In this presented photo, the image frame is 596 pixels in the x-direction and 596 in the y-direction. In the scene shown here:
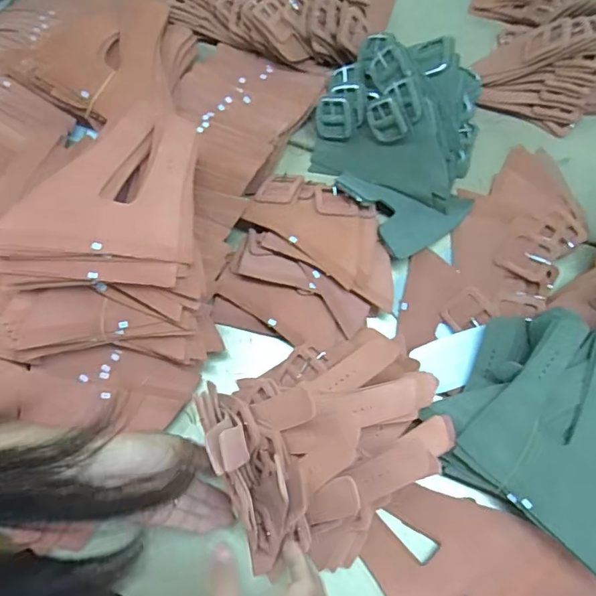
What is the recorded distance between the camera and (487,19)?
666 mm

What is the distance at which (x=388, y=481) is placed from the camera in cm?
42.0

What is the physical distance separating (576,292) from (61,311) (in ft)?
1.69

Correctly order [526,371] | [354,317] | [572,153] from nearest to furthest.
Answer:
1. [526,371]
2. [354,317]
3. [572,153]

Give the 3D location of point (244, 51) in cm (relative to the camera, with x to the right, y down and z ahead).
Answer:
(-7.1, -32.3, 65.9)

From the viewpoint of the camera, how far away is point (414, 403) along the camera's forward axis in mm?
441

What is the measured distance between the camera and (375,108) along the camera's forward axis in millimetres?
548

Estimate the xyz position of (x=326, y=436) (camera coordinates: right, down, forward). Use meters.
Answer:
(0.024, 0.117, 0.421)

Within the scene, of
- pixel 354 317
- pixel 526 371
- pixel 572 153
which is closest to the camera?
pixel 526 371

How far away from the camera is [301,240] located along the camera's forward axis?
1.734 feet

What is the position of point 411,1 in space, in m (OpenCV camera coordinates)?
(0.156, -0.409, 0.691)

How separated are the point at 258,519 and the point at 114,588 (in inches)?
6.89

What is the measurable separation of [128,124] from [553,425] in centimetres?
49.4

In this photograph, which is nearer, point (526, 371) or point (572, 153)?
point (526, 371)

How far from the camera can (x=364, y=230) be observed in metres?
0.54

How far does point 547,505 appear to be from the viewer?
17.65 inches

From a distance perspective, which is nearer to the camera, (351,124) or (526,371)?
(526,371)

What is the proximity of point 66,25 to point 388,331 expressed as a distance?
55.2 cm

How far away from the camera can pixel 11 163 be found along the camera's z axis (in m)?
0.59

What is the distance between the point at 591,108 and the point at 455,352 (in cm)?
34.9

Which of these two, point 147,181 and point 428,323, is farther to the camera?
point 428,323

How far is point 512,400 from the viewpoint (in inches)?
18.17

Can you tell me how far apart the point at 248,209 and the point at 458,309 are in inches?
9.96
